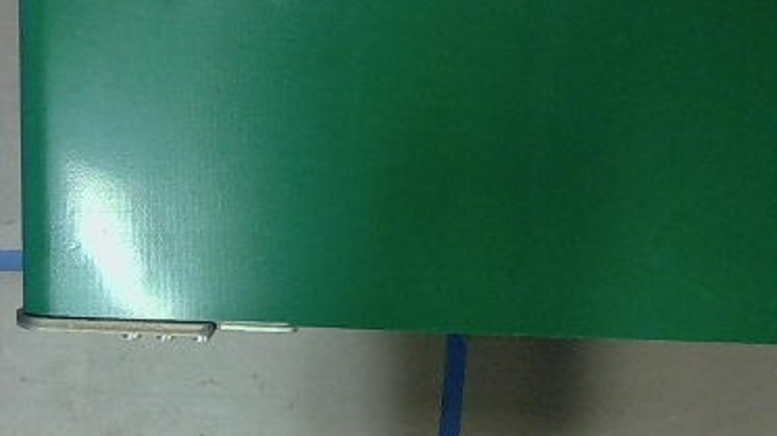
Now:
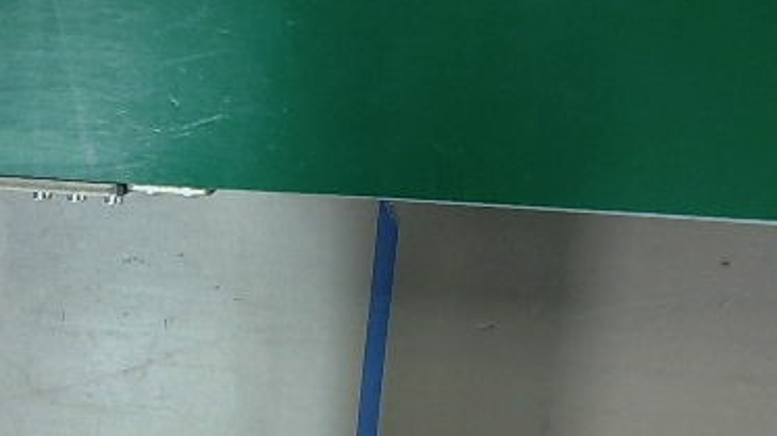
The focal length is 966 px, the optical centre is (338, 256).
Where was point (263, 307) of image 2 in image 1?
[335, 425]
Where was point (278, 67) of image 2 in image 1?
[361, 211]
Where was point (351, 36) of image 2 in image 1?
[431, 180]
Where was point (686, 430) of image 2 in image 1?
out of view
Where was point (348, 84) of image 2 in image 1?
[429, 225]
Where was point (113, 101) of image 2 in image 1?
[203, 246]
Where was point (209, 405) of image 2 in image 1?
out of view
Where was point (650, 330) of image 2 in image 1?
out of view
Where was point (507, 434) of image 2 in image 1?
out of view
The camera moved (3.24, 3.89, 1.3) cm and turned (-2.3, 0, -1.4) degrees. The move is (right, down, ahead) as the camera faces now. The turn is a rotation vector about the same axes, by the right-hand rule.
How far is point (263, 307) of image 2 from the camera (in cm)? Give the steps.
Match in image 1: (335, 425)
Lens distortion: small
Corrected for the turn = (335, 425) rotated by (2.3, 0, 1.4) degrees = (331, 385)
Disparity in y = 385 - 307 = 78 px
Pixels from centre = 385 - 256 = 129 px
Depth = (focal length * move down - pixels from centre * move ahead) / disparity = (966 * 3.89 - 129 * 1.3) / 78 = (3757.74 - 167.7) / 78 = 3590.04 / 78 = 46.0 cm
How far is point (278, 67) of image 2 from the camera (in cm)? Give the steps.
Match in image 1: (361, 211)
Lens distortion: small
Corrected for the turn = (361, 211) rotated by (2.3, 0, 1.4) degrees = (363, 173)
Disparity in y = 173 - 67 = 106 px
Pixels from centre = 173 - 256 = -83 px
Depth = (focal length * move down - pixels from centre * move ahead) / disparity = (966 * 3.89 - (-83) * 1.3) / 106 = (3757.74 - (-107.9)) / 106 = 3865.64 / 106 = 36.5 cm
